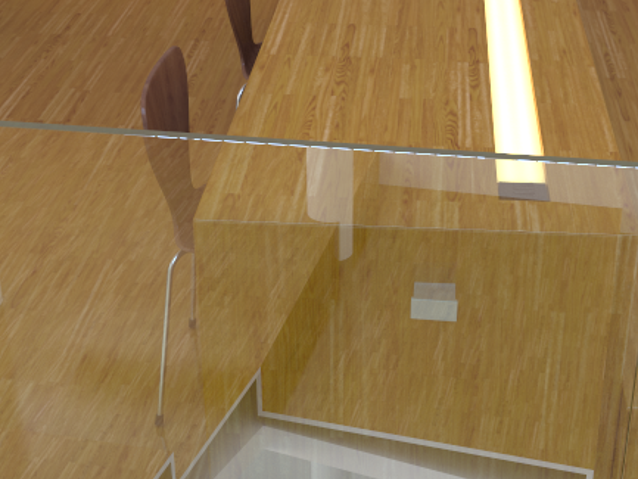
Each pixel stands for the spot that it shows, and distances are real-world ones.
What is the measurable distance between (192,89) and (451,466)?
252cm

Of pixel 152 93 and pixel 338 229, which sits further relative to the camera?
pixel 152 93

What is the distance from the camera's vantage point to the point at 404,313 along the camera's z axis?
86.4 inches

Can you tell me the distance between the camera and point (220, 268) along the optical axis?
2.22 meters

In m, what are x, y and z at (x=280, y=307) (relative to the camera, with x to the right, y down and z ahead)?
(-0.06, 0.12, 2.23)

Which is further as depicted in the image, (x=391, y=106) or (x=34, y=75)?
(x=34, y=75)

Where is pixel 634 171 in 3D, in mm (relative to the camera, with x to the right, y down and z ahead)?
(489, -105, 2017)

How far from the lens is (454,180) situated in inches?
81.6

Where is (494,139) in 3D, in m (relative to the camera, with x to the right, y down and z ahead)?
(0.34, -0.19, 2.56)

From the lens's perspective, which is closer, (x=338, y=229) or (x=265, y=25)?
(x=338, y=229)

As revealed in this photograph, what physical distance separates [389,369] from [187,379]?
364 mm

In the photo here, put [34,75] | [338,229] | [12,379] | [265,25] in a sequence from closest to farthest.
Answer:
[338,229] → [12,379] → [34,75] → [265,25]

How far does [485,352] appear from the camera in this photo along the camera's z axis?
2.20 m

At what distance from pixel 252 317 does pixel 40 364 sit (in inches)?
16.3

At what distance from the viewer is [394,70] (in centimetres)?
291

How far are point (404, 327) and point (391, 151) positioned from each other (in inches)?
12.6

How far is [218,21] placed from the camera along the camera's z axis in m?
5.25

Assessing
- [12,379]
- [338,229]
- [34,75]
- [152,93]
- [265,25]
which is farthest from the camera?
[265,25]

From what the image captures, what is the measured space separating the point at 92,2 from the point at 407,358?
3.60m

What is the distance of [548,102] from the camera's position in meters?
2.74

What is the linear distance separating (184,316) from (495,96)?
3.08 feet

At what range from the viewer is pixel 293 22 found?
3.22 m

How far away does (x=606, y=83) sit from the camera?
376 centimetres
